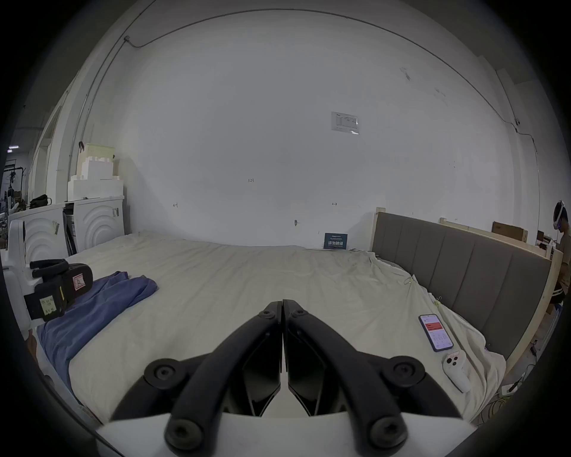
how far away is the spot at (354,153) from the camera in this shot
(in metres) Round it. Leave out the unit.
1.11

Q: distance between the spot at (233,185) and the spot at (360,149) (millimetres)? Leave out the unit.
976

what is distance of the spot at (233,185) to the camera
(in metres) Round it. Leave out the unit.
1.16

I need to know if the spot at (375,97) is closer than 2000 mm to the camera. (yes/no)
yes

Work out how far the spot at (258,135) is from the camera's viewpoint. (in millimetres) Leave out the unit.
1094

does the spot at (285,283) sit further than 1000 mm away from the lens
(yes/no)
no

